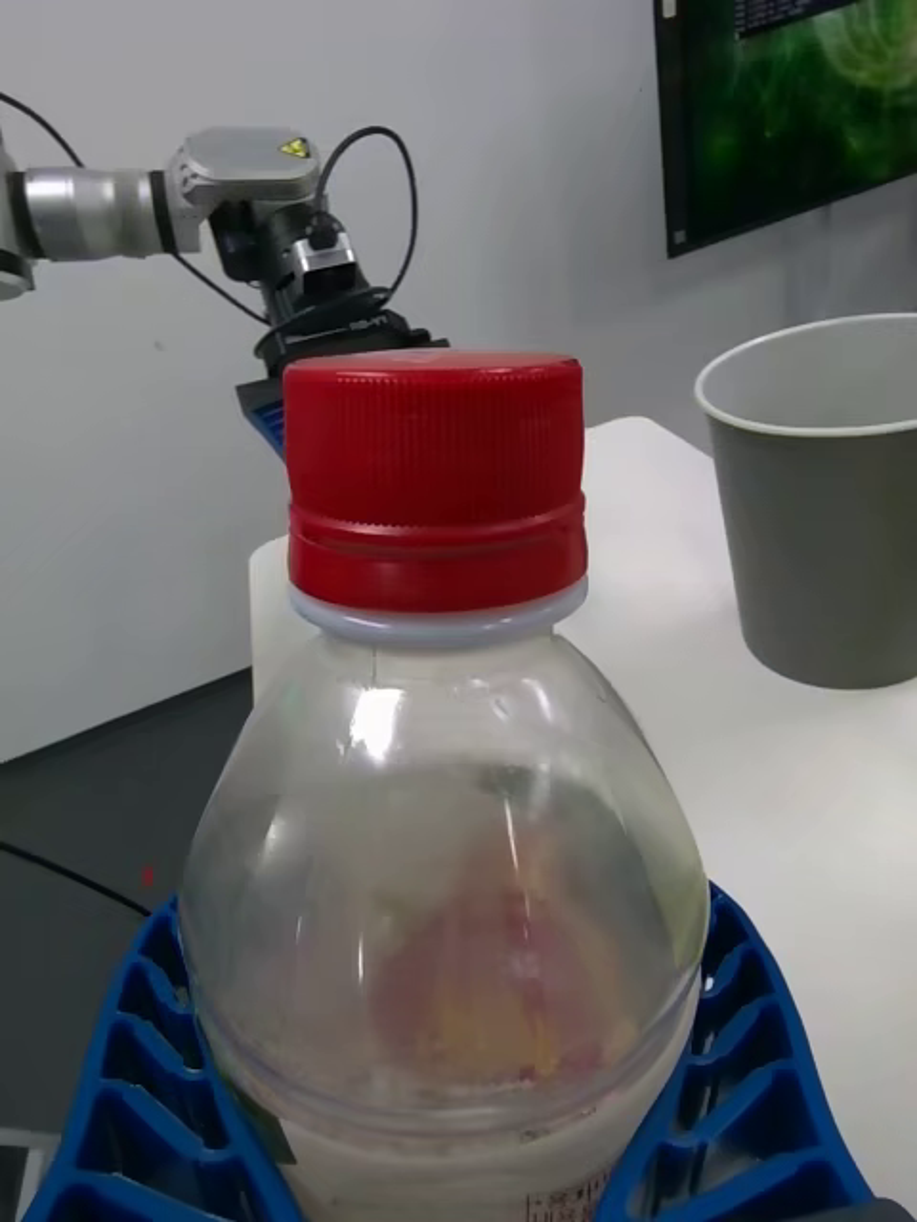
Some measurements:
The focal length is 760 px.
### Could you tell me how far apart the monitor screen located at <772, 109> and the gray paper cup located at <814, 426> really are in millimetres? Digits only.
1240

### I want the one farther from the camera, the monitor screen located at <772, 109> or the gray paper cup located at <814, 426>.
monitor screen

